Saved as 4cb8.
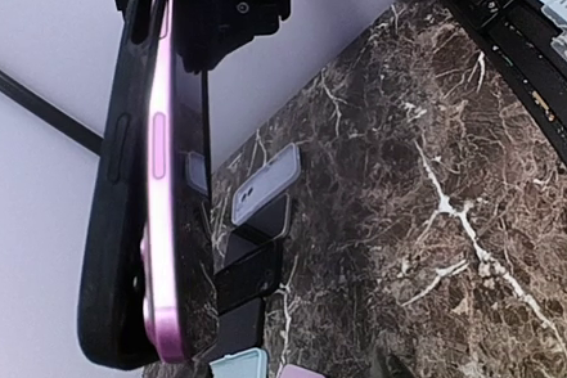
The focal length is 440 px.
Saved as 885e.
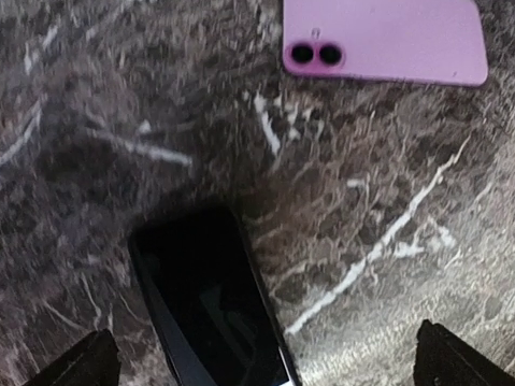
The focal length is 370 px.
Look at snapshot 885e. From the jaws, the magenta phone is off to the right as seen in the photo.
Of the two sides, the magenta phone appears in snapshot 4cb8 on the left.
